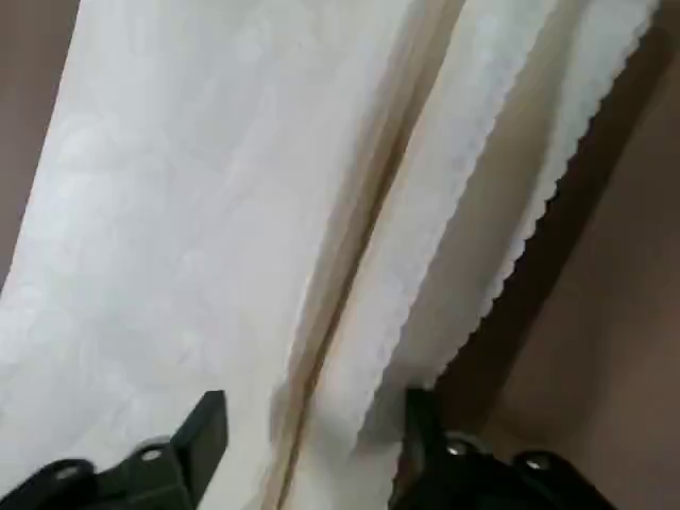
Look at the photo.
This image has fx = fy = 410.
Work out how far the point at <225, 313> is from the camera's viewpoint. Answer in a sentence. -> The depth is 8.6 inches.
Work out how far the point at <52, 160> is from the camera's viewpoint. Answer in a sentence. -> The depth is 13.7 inches.
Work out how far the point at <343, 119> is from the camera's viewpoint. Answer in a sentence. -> The depth is 7.2 inches.
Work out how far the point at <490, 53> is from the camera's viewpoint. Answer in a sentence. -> The depth is 4.6 inches.
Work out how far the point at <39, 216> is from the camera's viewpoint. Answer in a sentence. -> The depth is 13.8 inches.
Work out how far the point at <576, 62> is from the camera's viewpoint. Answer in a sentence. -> The depth is 4.6 inches.
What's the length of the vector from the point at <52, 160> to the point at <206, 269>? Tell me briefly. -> 8.9 inches
